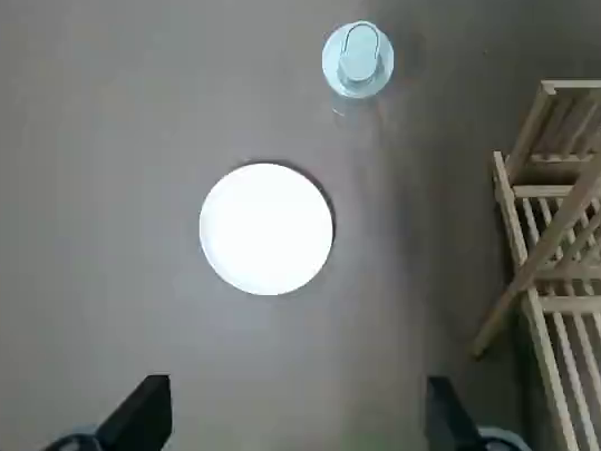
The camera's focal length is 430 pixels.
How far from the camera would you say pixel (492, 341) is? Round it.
63 cm
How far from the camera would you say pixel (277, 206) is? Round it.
61 cm
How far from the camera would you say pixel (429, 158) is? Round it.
59 cm
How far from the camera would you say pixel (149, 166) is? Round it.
62 cm
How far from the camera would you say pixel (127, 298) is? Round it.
65 cm
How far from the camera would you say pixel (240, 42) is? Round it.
58 cm
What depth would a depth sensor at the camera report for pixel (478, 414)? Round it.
65 cm
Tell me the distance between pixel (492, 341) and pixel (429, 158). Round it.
29 cm
